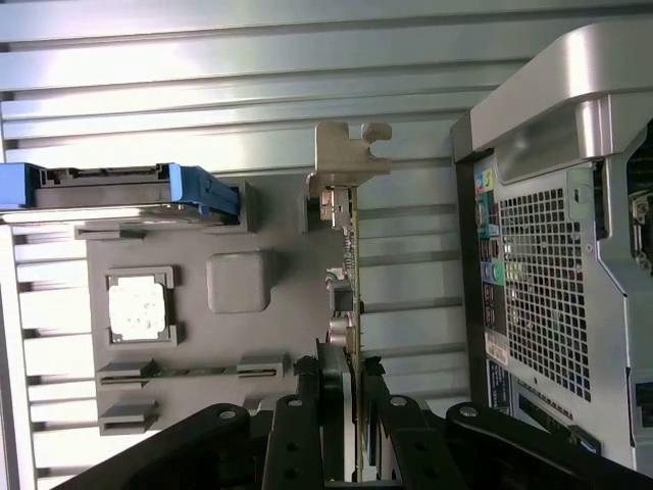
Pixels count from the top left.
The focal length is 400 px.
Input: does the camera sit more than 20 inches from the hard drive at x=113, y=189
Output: Nope.
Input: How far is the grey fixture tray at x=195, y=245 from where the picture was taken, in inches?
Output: 13
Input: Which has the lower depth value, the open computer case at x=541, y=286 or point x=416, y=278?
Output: open computer case at x=541, y=286
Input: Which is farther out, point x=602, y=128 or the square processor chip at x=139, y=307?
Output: square processor chip at x=139, y=307
